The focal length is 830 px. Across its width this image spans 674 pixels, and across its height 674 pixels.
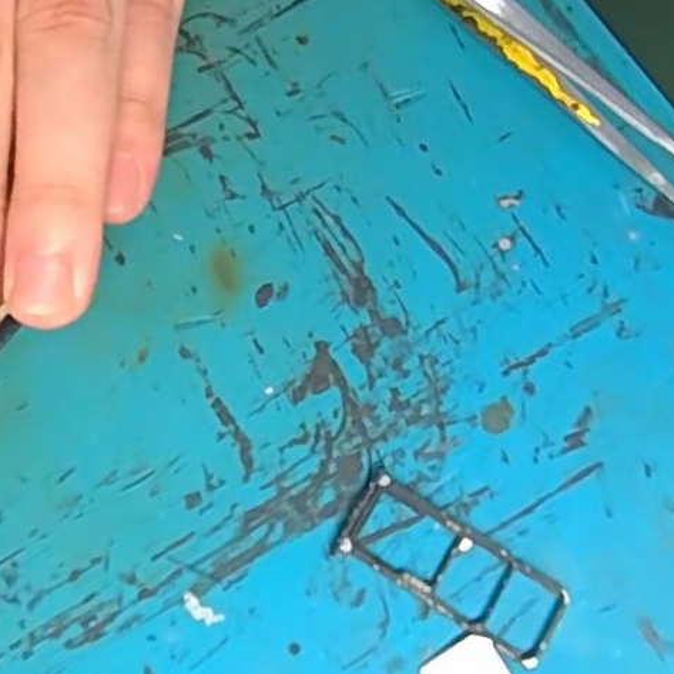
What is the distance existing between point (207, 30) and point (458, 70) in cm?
5.1

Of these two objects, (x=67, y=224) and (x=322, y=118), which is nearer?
(x=67, y=224)

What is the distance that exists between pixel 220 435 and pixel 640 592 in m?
0.077

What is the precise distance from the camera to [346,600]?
149 mm

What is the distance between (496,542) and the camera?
150 mm

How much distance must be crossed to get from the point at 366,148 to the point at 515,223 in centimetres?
3.2

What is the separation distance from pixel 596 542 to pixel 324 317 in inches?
2.42

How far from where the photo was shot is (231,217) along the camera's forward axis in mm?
158

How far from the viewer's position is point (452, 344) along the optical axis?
0.511 ft

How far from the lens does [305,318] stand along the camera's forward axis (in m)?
0.156

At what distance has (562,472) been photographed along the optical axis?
6.04 inches

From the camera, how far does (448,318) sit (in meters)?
0.157

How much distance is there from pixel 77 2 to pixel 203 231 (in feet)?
0.156

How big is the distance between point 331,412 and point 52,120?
0.232 feet

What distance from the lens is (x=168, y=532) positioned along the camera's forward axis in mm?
149

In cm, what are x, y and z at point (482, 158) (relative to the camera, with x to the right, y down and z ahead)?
(2.8, -3.6, 16.2)

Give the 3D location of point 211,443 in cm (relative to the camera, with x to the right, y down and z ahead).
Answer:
(-2.3, 1.9, 15.1)

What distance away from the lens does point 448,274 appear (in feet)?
0.518

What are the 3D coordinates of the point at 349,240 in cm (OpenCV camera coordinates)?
(0.2, -1.9, 15.8)
